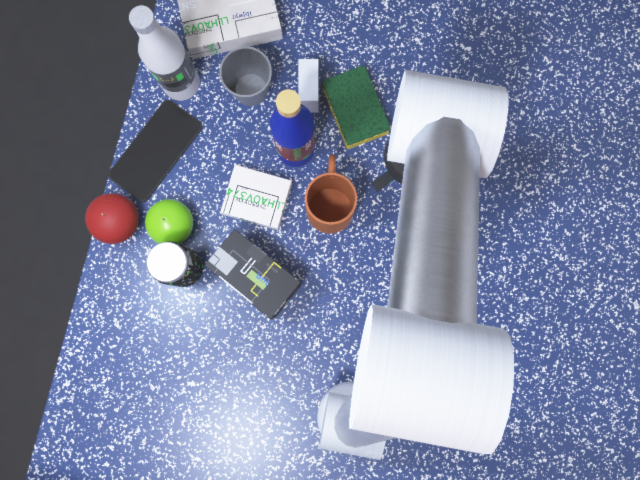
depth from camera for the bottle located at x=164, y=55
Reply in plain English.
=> Around 34.7 in.
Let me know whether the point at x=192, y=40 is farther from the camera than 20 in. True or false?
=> true
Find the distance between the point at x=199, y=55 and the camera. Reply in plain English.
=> The camera is 40.8 in from the point at x=199, y=55.
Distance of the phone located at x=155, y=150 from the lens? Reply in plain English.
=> It's 40.2 in away.
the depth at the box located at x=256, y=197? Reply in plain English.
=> I'd say 39.1 in.
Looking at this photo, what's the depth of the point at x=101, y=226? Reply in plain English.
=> Somewhere near 37.3 in.
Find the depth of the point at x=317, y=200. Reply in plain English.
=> Looks like 40.0 in.
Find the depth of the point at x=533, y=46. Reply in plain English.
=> The depth is 41.2 in.
